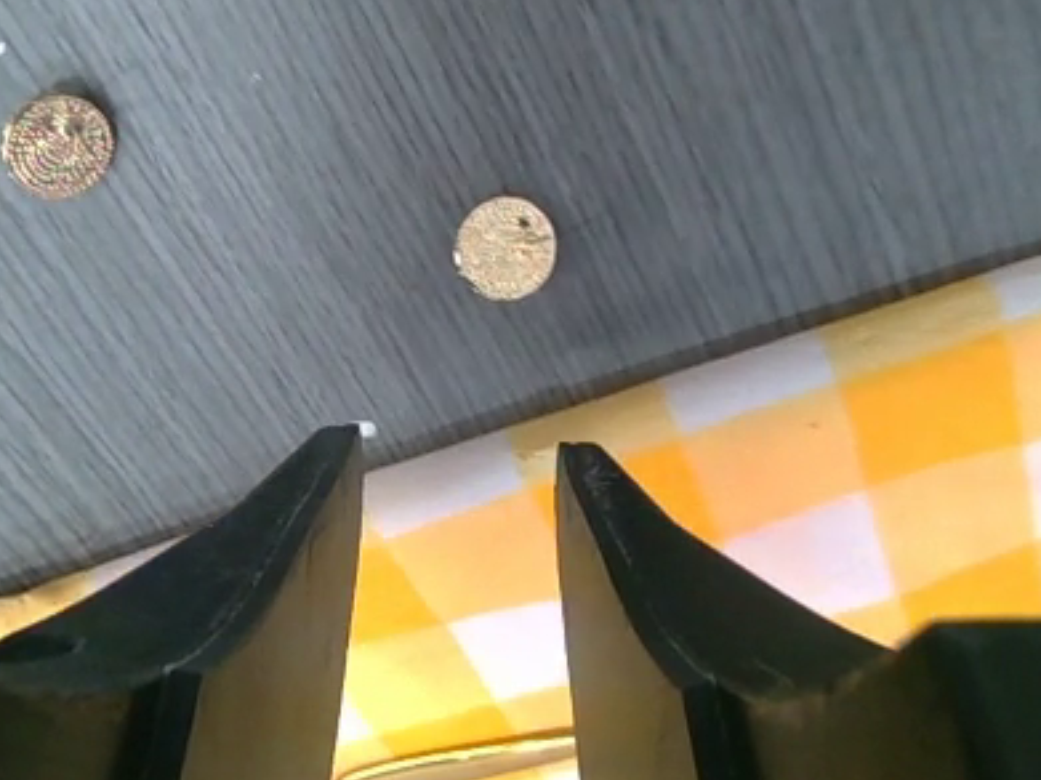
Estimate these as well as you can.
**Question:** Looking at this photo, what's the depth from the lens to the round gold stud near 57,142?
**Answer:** approx. 146mm

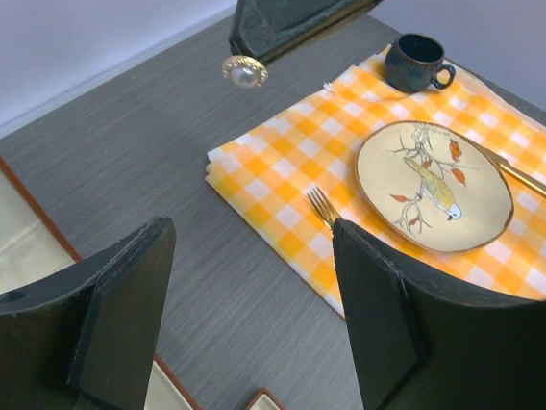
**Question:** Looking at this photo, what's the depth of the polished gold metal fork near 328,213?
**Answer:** approx. 460mm

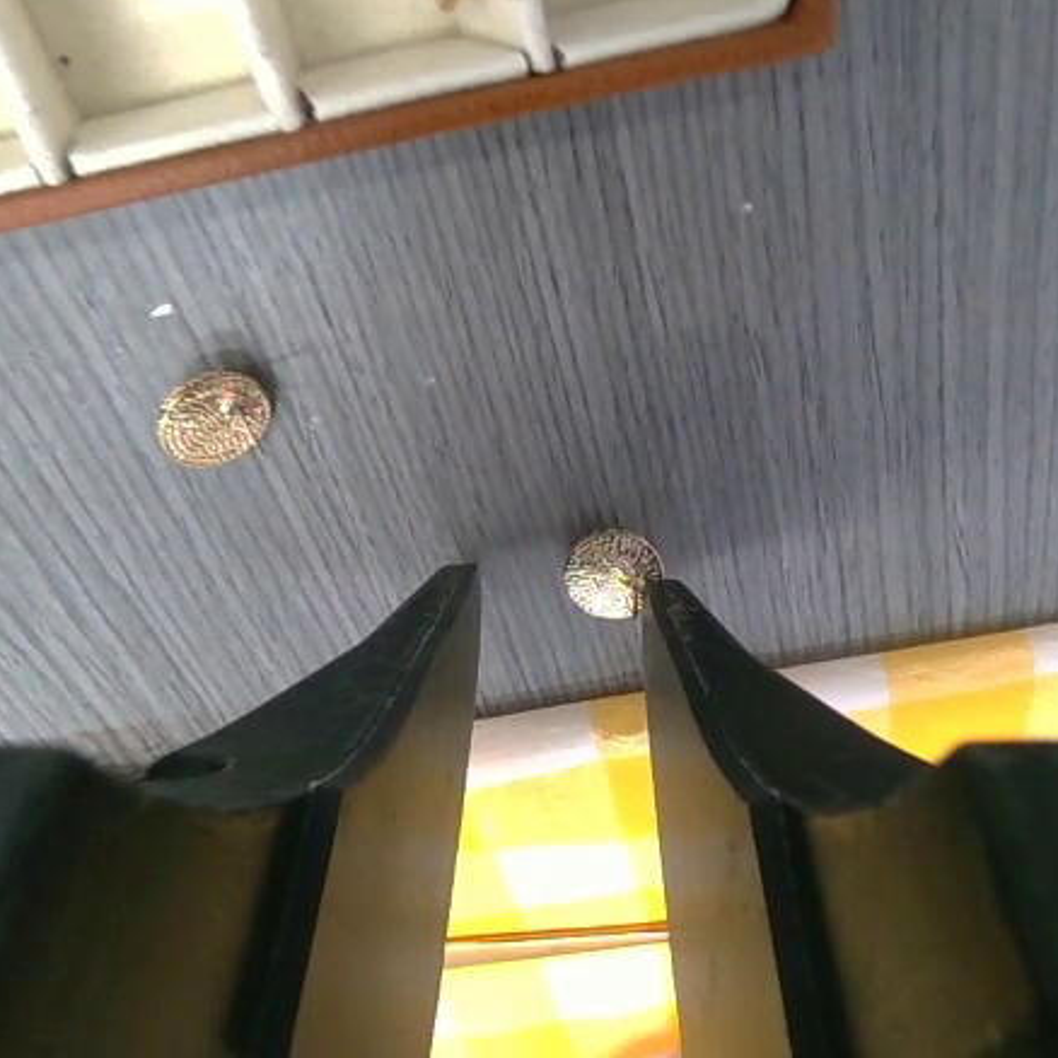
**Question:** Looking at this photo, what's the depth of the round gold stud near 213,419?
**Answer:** approx. 127mm

